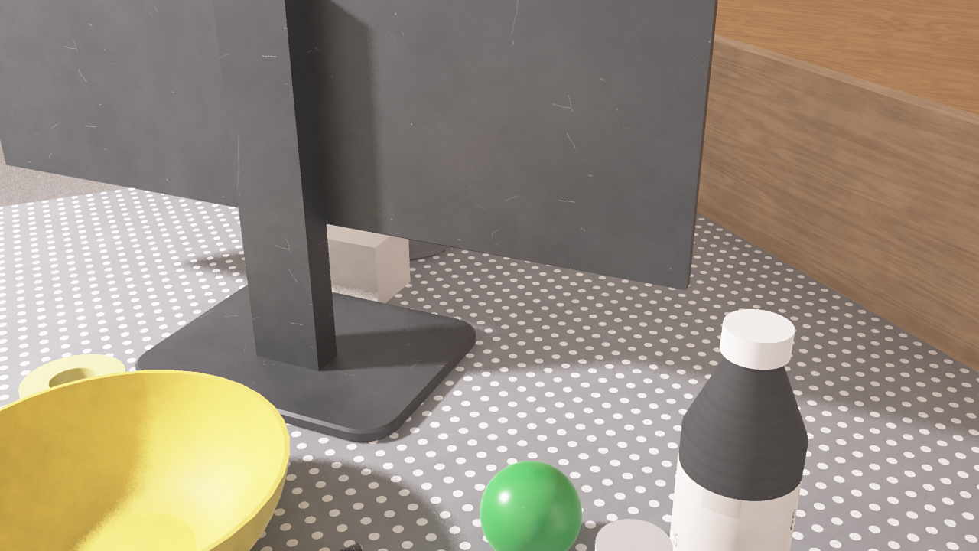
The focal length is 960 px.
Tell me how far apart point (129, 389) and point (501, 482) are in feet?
0.798

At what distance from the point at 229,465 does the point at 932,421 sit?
469mm

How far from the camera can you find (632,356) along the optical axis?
0.739 meters

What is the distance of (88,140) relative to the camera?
0.740m

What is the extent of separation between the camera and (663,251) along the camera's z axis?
579 mm

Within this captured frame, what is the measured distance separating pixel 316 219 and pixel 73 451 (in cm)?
21.2

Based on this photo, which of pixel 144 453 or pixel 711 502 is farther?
pixel 144 453

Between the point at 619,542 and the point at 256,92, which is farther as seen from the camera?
the point at 256,92

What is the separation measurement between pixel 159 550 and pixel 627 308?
16.69 inches

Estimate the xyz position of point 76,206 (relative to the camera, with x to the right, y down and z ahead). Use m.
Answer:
(-0.438, -0.074, 1.020)

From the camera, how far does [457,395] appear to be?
2.265ft

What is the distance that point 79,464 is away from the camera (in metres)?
0.579

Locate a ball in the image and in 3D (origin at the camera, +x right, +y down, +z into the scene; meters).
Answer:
(531, 509), at (0.022, 0.123, 0.505)

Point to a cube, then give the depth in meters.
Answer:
(367, 263), 0.795 meters

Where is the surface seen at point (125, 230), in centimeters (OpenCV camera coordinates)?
(-36.5, -4.5, 96.1)

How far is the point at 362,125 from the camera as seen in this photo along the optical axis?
63.1cm

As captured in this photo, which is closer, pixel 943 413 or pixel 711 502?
pixel 711 502

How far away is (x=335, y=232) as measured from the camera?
814 mm

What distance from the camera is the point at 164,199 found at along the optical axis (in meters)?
1.038
